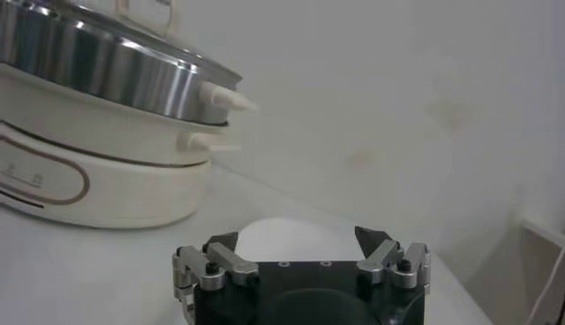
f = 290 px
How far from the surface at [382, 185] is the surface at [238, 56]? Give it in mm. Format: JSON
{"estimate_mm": 476}
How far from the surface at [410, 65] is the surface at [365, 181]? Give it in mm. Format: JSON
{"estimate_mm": 283}
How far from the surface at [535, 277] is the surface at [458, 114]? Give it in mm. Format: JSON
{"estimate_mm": 426}
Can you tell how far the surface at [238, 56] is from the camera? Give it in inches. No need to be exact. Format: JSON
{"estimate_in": 29}
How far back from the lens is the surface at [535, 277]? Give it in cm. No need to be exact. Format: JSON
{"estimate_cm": 68}
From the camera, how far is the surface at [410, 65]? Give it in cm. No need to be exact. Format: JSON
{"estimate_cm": 65}
